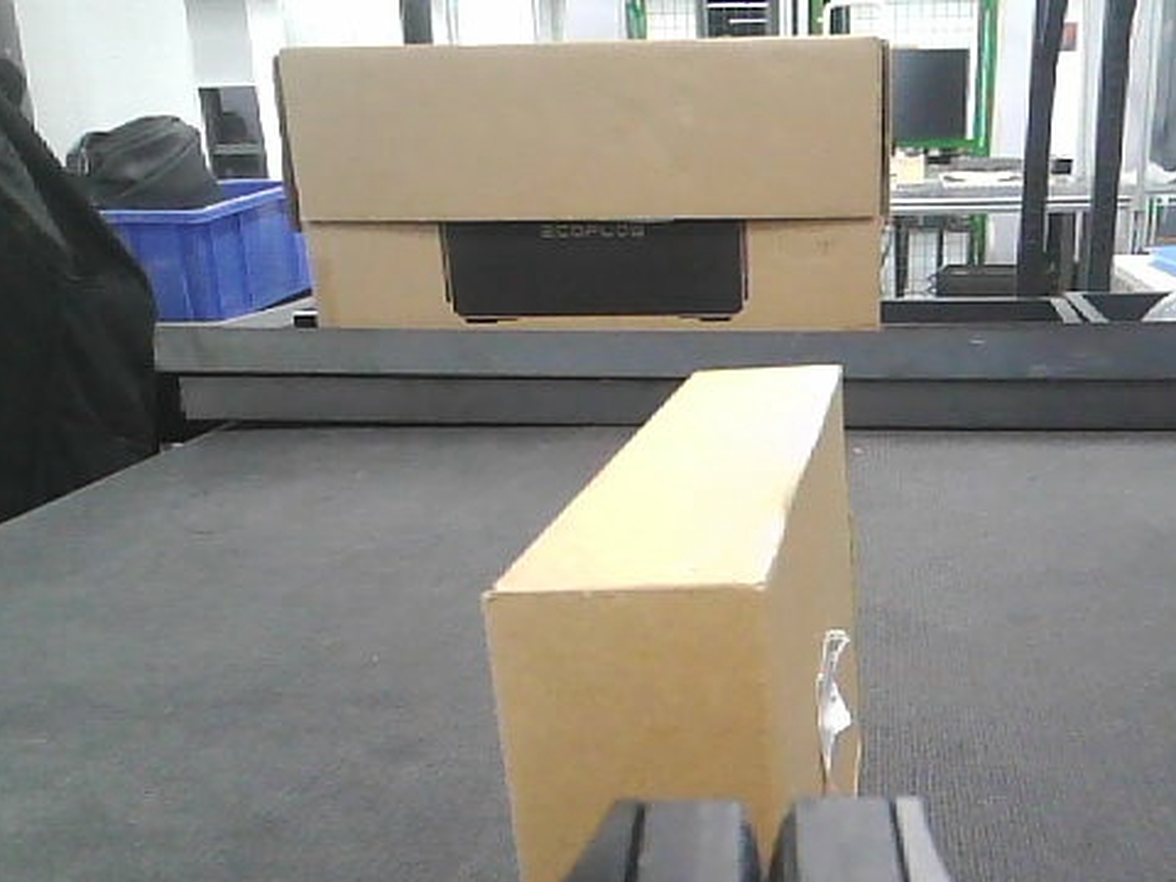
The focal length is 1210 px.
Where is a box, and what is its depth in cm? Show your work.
Position in the image: (628, 182)
Endpoints: (295, 182), (885, 182)
Size in pixels = 885 − 295 = 590 px
Real size ≈ 46.0 cm
Distance from the camera = focal length × real size / size in pixels = 1210 × 46.0 / 590 = 94.3 cm
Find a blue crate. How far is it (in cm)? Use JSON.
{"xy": [224, 258], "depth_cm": 165.4}
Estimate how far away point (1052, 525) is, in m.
0.728
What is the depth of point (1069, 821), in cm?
42.8
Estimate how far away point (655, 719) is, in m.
0.205
